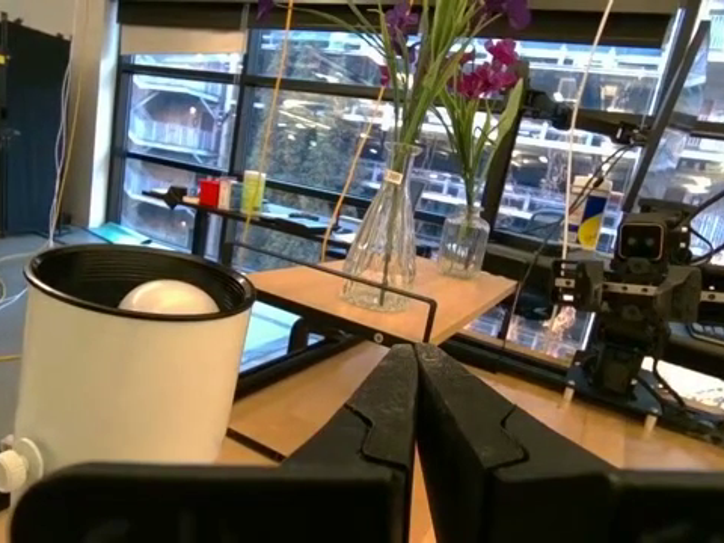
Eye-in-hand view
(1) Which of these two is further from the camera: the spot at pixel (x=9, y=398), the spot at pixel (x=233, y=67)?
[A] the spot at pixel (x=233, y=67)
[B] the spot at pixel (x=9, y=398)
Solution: A
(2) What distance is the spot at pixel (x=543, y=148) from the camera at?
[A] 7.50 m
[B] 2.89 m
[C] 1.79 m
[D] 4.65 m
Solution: B
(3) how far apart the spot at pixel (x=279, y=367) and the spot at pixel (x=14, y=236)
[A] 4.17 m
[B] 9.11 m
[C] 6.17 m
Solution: A
